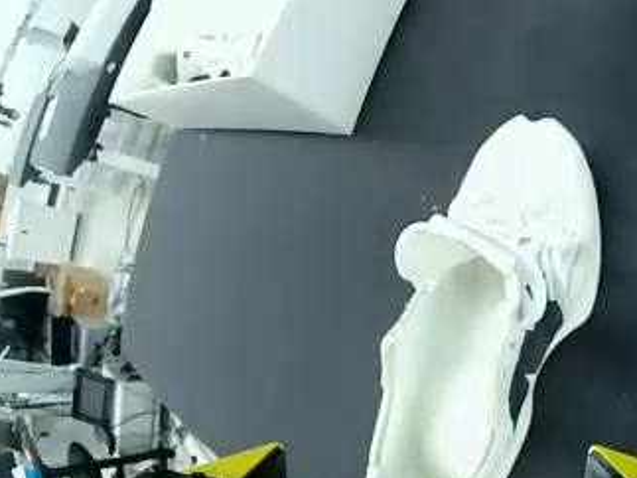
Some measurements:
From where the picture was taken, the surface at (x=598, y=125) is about 265 millimetres away.
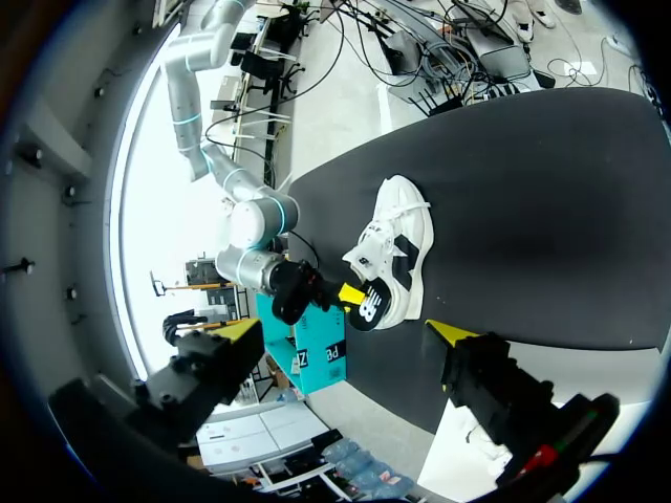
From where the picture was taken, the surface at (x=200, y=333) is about 73 millimetres away.
